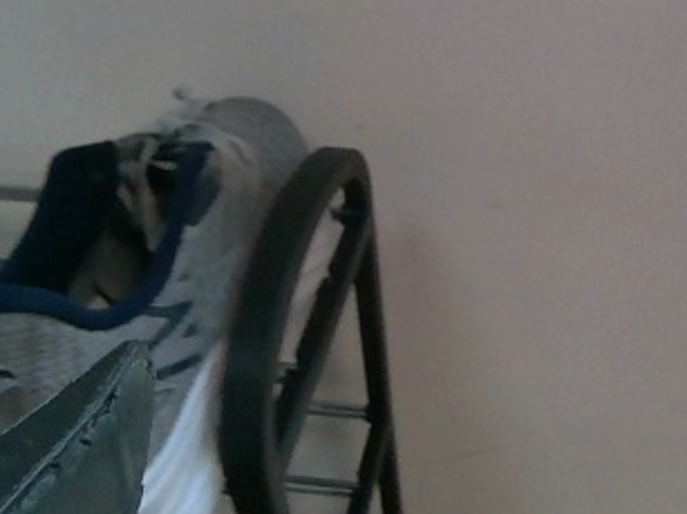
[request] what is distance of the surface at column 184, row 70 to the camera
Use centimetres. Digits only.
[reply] 51.2
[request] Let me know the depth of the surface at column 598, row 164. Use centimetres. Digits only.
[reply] 50.1
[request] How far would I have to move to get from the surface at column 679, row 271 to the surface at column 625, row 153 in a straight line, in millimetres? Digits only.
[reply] 92
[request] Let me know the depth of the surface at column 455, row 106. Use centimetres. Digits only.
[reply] 49.4
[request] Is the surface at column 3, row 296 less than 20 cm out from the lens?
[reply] Nope.
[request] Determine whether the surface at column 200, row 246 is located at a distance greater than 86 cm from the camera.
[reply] Nope.
